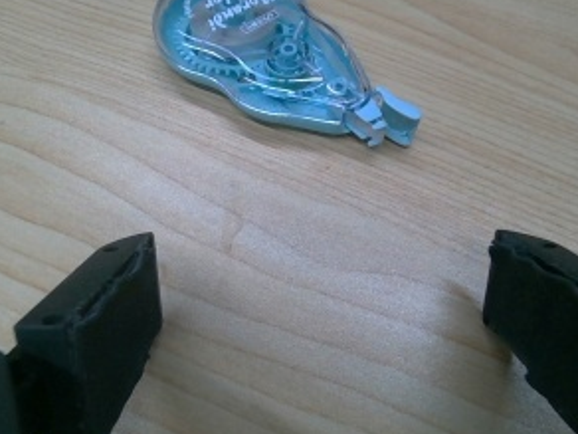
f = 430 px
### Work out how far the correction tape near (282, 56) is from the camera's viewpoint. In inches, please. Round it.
I'd say 5 inches.

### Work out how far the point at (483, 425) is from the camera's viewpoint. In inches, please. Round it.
I'd say 4 inches.

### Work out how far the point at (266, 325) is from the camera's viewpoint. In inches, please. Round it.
I'd say 4 inches.

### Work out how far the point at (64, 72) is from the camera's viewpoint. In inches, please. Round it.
I'd say 6 inches.

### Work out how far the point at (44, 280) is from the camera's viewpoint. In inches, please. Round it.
I'd say 4 inches.

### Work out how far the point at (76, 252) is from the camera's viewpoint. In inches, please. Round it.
I'd say 4 inches.

